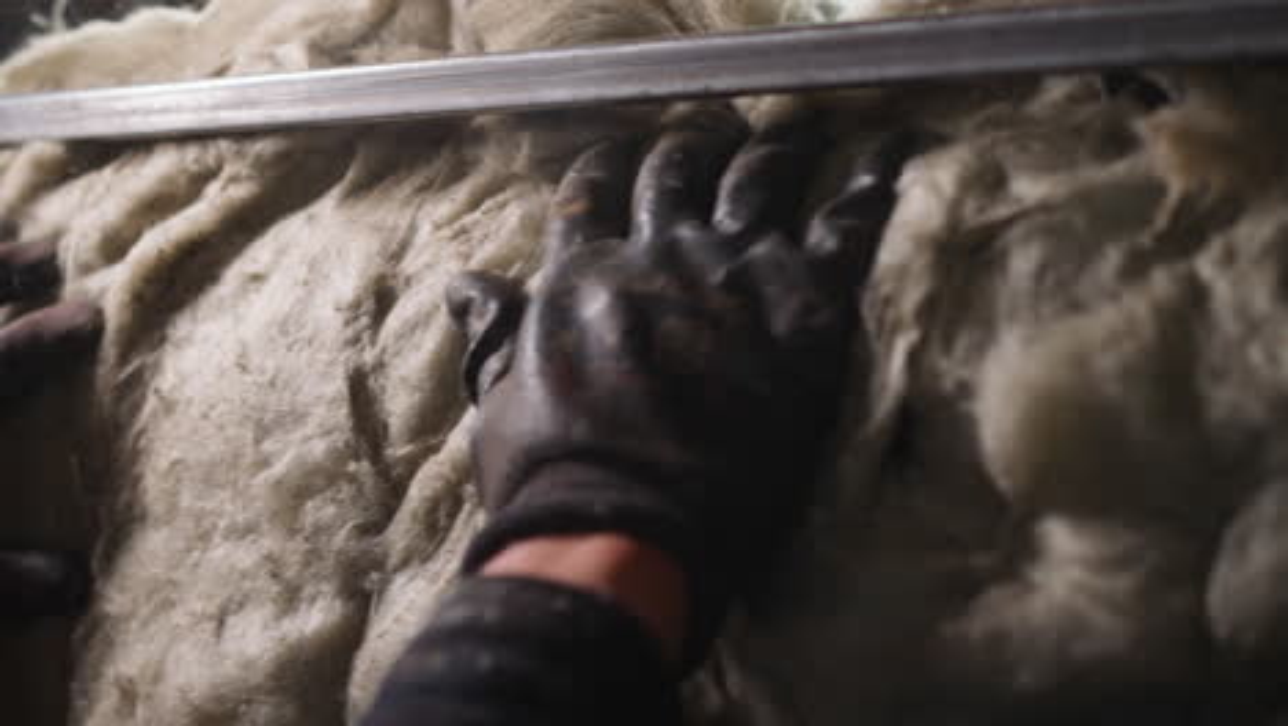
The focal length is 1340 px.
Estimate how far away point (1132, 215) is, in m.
0.422
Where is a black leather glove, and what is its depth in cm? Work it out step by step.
Position in the image: (675, 353)
Opposite edges: (471, 567), (796, 127)
Span in pixels = √((796 - 471)² + (567 - 127)²) = 547 px
Real span ≈ 18.5 cm
Distance = focal length × real span / span in pixels = 1340 × 18.5 / 547 = 45.3 cm
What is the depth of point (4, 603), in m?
0.612
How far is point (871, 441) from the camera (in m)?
0.435
